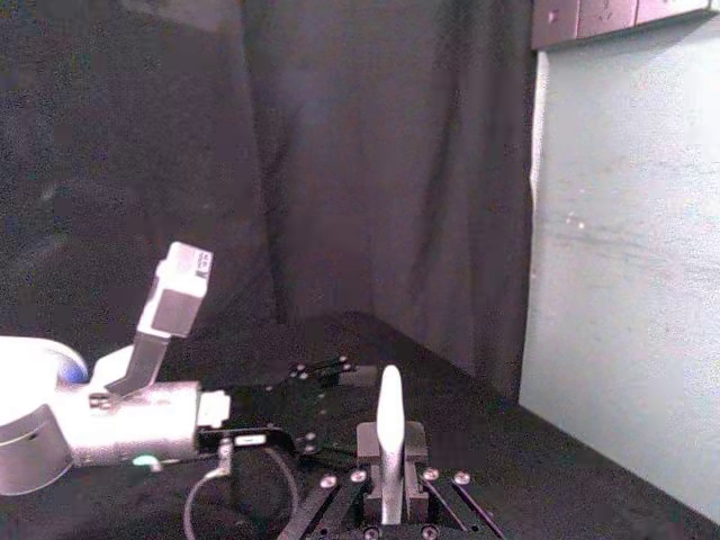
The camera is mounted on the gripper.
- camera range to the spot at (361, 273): 87.5 centimetres
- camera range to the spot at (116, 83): 62.8 centimetres
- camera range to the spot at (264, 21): 67.4 centimetres
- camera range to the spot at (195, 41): 64.3 centimetres
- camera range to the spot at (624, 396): 75.8 centimetres
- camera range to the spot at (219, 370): 67.8 centimetres
